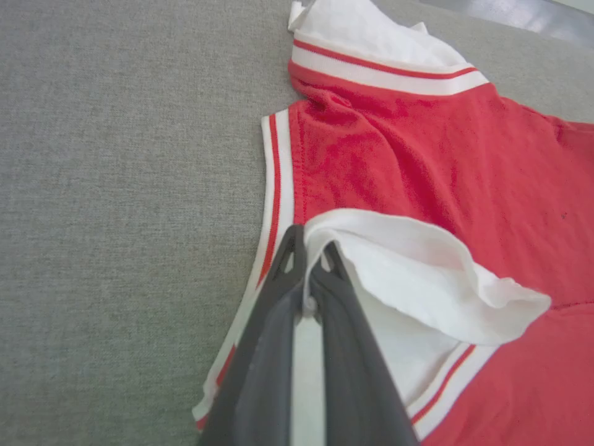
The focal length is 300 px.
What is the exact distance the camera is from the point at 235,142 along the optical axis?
6.62 inches

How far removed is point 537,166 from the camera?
0.22 meters

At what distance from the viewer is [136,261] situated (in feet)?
0.46

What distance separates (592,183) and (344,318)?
273mm

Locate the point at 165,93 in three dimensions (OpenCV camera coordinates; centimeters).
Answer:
(-7.5, -7.4, 16.8)

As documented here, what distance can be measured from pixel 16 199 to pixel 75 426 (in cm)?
10.2

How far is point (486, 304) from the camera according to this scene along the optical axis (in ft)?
0.44

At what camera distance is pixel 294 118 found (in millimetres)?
176

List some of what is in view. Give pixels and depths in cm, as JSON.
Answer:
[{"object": "white sleeve", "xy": [427, 272], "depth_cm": 12.9}]

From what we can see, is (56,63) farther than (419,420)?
Yes

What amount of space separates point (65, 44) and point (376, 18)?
0.18 m

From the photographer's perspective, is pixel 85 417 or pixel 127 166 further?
pixel 127 166

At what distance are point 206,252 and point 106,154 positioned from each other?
0.07m

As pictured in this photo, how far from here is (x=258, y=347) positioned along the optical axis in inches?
2.47

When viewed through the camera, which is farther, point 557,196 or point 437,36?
point 437,36

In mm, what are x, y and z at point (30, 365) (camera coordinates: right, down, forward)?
(-108, 58, 119)

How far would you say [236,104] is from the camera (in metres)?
0.18

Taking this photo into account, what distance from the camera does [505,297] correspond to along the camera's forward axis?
139 mm
